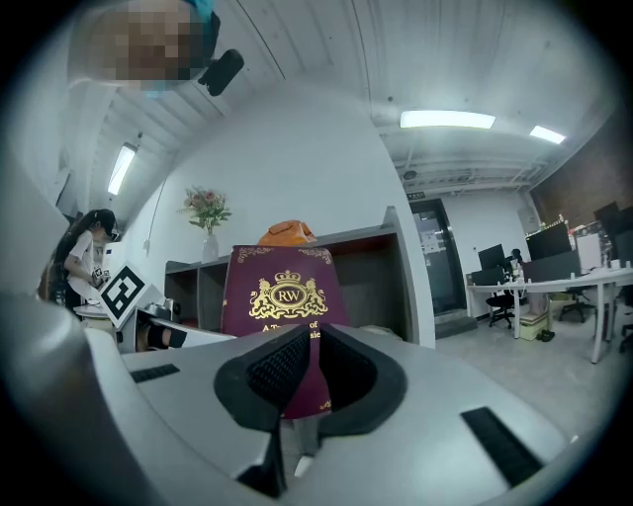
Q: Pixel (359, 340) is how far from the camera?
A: Somewhere near 0.079 m.
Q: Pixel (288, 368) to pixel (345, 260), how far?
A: I get 0.353 m.
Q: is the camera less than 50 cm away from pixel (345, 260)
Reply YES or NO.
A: YES.
